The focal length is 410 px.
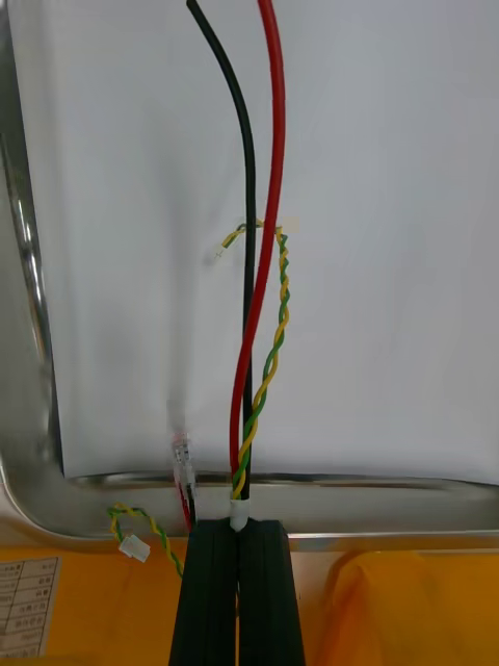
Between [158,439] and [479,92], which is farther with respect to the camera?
[158,439]

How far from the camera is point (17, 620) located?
0.569 ft

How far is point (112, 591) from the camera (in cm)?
18.9

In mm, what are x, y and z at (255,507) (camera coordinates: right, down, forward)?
(6, 77, 180)

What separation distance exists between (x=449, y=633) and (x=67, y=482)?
18.6 centimetres

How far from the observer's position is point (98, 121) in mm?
123

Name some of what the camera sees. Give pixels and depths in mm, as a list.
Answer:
- metal tray [342, 509]: 182 mm

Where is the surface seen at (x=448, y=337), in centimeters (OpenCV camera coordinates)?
(8.4, 0.2, 16.5)

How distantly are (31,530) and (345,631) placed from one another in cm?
17.2

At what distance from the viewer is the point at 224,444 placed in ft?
0.598

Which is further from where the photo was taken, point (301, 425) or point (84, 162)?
point (301, 425)

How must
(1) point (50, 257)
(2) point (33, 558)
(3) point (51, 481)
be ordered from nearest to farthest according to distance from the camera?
(1) point (50, 257) → (3) point (51, 481) → (2) point (33, 558)

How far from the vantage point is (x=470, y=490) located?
19.3cm

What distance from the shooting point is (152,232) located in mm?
140

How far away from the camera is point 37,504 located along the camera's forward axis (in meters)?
0.162

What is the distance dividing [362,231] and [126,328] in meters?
0.093

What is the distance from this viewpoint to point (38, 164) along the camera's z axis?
128 millimetres

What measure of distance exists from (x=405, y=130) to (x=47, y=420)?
0.559 ft
